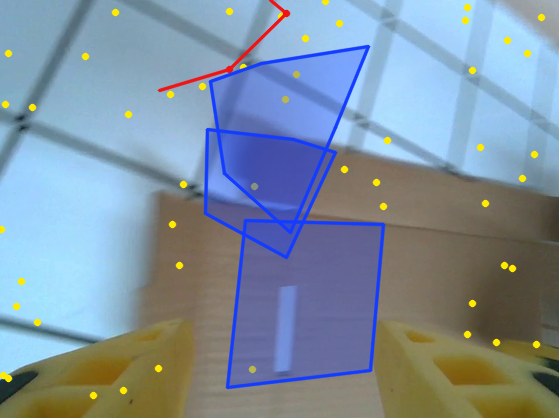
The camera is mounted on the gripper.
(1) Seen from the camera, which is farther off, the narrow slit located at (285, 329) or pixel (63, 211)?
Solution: the narrow slit located at (285, 329)
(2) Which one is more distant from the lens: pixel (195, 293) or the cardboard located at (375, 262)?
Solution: the cardboard located at (375, 262)
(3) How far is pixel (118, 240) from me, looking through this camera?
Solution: approx. 0.198 m
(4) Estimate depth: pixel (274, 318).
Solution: approx. 0.227 m
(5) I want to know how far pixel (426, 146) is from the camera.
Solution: approx. 0.292 m
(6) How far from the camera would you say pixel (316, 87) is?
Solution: approx. 0.258 m
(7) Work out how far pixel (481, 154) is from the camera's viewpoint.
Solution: approx. 0.316 m
